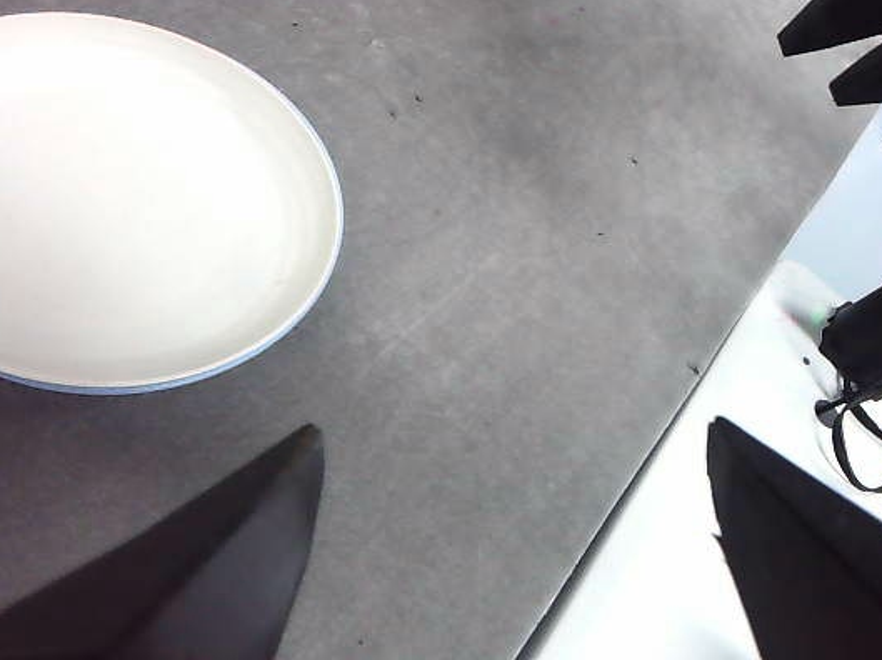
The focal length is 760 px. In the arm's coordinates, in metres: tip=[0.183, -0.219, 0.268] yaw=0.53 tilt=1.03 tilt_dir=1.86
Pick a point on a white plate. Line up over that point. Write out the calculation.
White plate: at (130, 194)
Where the gripper would land: below the image
Gap right in the image ≈ -0.113 m
Gap up in the image ≈ 0.188 m
Image right, in the arm's axes = (cos(yaw), sin(yaw)) = (cos(0.53), sin(0.53)) = (0.863, 0.506)
Image up, in the arm's axes = (-sin(yaw), cos(yaw)) = (-0.506, 0.863)
Move = gap right * image right + gap up * image up = -0.113 * (0.863, 0.506) + 0.188 * (-0.506, 0.863) = (-0.193, 0.105) m
Target = tip + move = (0.183, -0.219) + (-0.193, 0.105) = (-0.010, -0.114) m
Length of the move = sqrt((-0.193)^2 + 0.105^2) = 0.220 m
Lined up to begin with (within 0.02 m)? 0.220 >= 0.02, so no
